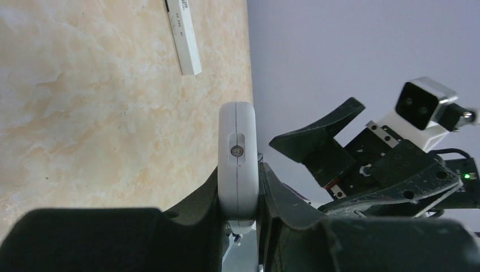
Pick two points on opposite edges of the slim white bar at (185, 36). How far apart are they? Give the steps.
Physical span ~ 3.4 cm
Opposite edges: (174, 39), (194, 34)
Apparent span = sqrt((194 - 174)**2 + (39 - 34)**2) = 21 px
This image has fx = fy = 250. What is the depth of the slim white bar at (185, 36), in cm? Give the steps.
Depth = focal length * physical span / apparent span = 250 * 3.4 / 21 = 40.5 cm
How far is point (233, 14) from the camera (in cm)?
64.5
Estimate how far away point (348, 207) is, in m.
0.200
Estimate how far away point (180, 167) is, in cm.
41.8
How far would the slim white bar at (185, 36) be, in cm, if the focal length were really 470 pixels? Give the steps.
Depth = focal length * physical span / apparent span = 470 * 3.4 / 21 = 76.1 cm
